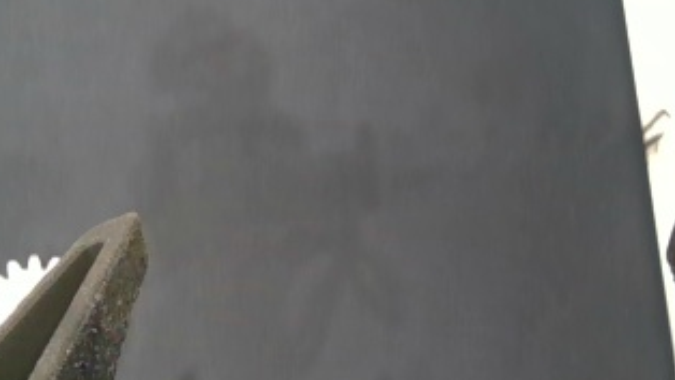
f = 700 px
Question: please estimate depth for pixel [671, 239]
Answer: 12.6 centimetres.

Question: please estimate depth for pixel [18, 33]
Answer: 37.9 centimetres.

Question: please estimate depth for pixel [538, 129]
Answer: 42.4 centimetres.

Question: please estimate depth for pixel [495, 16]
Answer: 44.1 centimetres.

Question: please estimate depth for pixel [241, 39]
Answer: 40.3 centimetres.

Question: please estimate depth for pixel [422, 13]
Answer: 43.1 centimetres.

